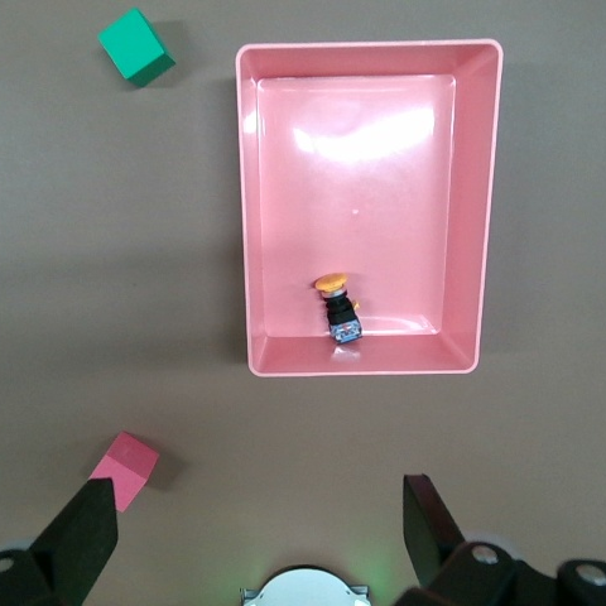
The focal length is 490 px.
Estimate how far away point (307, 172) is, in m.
0.556
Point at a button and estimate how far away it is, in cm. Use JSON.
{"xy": [337, 308], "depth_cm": 57.3}
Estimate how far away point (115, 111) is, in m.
0.541
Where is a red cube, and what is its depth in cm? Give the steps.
Location: (124, 465)
Edges: (102, 457), (144, 485)
Size in the image = √((144 - 102)² + (485 - 457)²) = 50 px
Actual size ≈ 6.2 cm
Depth = focal length · actual size / size in the image = 490 · 6.2 / 50 = 60.8 cm
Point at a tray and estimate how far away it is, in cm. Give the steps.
Location: (479, 201)
Edges: (368, 43), (375, 374)
Size in the image = √((375 - 368)² + (374 - 43)²) = 331 px
Actual size ≈ 32.3 cm
Depth = focal length · actual size / size in the image = 490 · 32.3 / 331 = 47.8 cm
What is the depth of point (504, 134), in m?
0.542
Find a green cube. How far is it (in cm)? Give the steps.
Location: (134, 47)
Edges: (114, 64), (157, 34)
Size in the image = √((157 - 114)² + (64 - 34)²) = 52 px
Actual size ≈ 5.1 cm
Depth = focal length · actual size / size in the image = 490 · 5.1 / 52 = 48.1 cm
